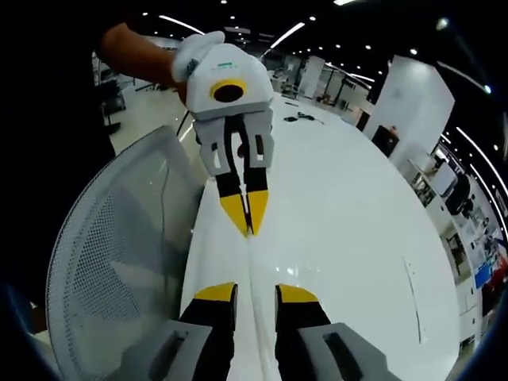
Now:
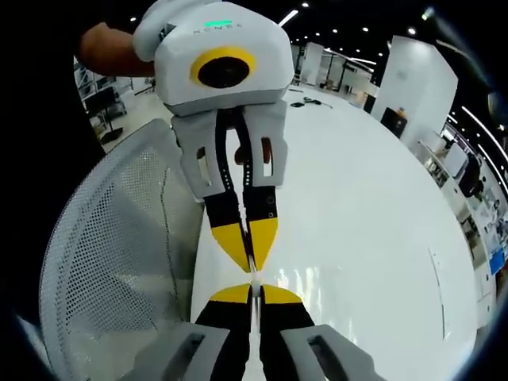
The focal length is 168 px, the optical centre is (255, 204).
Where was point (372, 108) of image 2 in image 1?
[365, 125]
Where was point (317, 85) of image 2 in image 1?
[314, 98]
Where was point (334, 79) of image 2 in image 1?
[331, 94]
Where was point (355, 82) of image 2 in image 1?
[352, 98]
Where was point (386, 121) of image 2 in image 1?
[377, 139]
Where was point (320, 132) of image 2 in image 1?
[310, 149]
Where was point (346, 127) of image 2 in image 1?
[336, 144]
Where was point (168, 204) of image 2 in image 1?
[166, 206]
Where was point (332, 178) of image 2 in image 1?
[316, 193]
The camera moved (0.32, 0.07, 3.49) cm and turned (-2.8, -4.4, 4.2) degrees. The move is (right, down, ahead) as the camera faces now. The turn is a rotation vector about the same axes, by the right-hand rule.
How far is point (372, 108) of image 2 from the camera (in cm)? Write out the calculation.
Match in image 1: (365, 125)
Lens distortion: too large to triangulate
Depth: about 210.9 cm
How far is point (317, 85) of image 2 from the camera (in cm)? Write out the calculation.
Match in image 1: (314, 98)
Lens distortion: too large to triangulate
Depth: about 437.5 cm
